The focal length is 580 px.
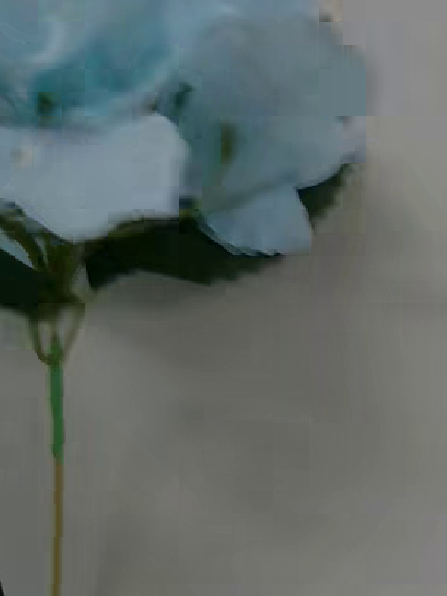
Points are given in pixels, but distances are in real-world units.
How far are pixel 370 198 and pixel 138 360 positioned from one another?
104mm

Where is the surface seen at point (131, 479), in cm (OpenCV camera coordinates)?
(-3.6, 7.0, 22.3)

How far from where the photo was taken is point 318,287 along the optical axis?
19.7 centimetres

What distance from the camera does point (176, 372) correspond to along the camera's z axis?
21.5cm

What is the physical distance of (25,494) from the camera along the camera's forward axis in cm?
24.0

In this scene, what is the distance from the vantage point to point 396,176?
0.187 meters

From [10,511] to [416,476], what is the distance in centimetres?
16.6

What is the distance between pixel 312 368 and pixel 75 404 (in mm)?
97

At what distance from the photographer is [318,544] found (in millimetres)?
197

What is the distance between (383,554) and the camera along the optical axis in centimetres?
19.0

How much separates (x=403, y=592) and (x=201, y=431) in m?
0.087

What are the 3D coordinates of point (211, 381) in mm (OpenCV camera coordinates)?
(-4, 30, 210)

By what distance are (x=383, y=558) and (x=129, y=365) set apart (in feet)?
0.372

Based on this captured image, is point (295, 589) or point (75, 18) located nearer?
point (75, 18)

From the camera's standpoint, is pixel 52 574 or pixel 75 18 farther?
pixel 52 574

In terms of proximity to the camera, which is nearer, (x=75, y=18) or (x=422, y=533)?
(x=75, y=18)

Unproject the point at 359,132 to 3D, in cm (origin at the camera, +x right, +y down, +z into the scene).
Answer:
(4.5, -5.5, 19.1)

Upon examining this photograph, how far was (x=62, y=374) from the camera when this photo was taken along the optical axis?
0.232 meters

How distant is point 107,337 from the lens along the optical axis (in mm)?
225

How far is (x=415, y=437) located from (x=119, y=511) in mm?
117

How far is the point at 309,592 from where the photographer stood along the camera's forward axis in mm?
199
